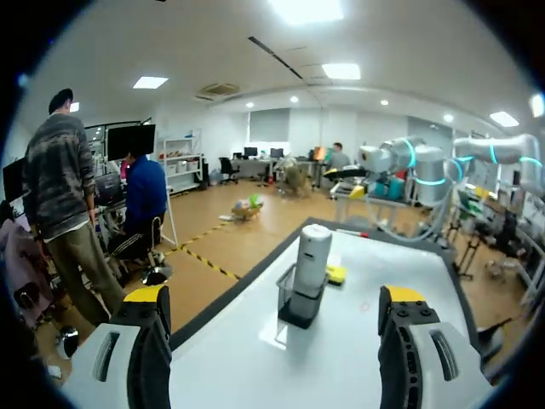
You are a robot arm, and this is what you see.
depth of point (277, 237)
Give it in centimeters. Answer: Estimated at 230.3 centimeters.
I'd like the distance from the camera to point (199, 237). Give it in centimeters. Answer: Looks like 221.7 centimeters.
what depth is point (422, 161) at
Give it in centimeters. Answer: 39.3 centimeters from the camera.
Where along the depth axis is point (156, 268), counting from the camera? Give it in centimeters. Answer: 139.5 centimeters or so.
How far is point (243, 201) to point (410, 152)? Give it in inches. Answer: 98.2 inches or so.
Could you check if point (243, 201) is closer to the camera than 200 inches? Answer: Yes
